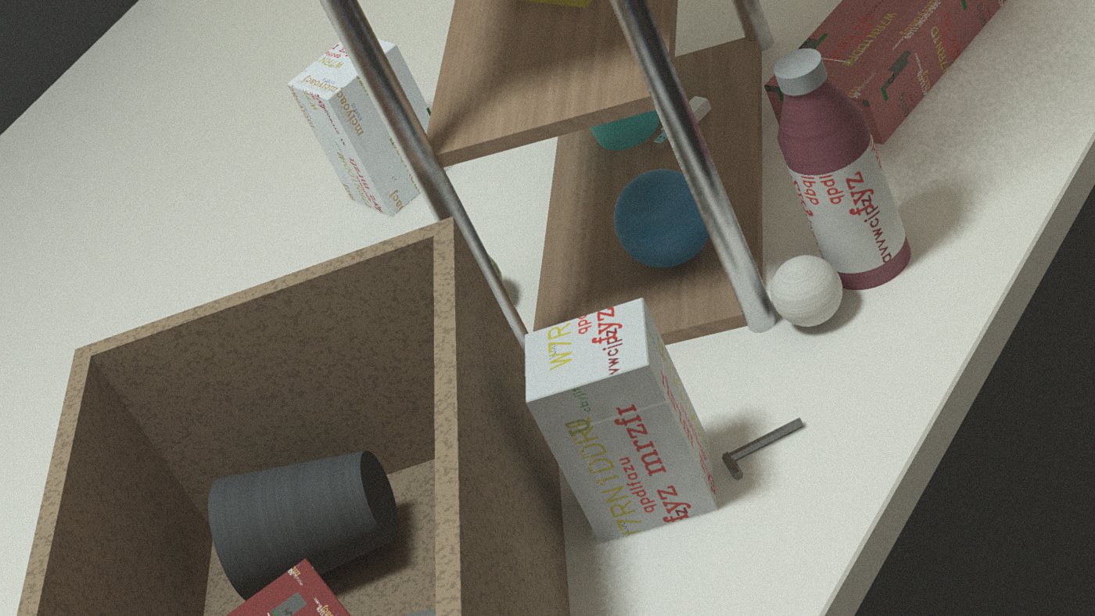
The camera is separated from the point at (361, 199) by 1.59 m.
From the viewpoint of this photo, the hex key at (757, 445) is 1.21 m away.
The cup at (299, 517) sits 1.22 m from the camera.
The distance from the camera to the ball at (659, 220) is 1.32 m.
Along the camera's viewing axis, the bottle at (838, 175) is 1.23 m out.
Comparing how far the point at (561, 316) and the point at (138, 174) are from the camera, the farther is the point at (138, 174).
